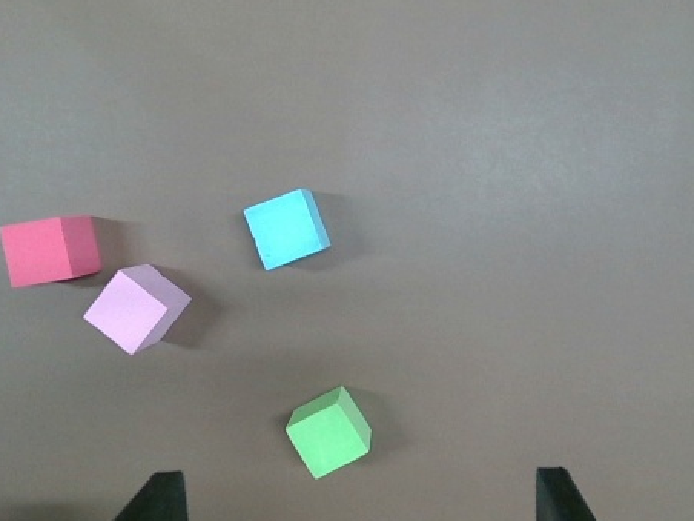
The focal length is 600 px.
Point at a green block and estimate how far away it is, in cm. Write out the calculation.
Position in the image: (329, 431)
Opposite edges: (298, 450), (361, 414)
Size in pixels = sqrt((361 - 298)^2 + (450 - 414)^2) = 73 px
Actual size: about 7.0 cm
Distance from the camera = focal length * actual size / size in pixels = 600 * 7.0 / 73 = 57.5 cm
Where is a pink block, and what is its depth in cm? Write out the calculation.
Position in the image: (138, 305)
Opposite edges: (112, 339), (162, 276)
Size in pixels = sqrt((162 - 112)^2 + (339 - 276)^2) = 80 px
Actual size: about 7.7 cm
Distance from the camera = focal length * actual size / size in pixels = 600 * 7.7 / 80 = 57.8 cm
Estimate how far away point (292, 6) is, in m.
0.60
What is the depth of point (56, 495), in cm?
64.4
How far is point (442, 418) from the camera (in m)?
0.63
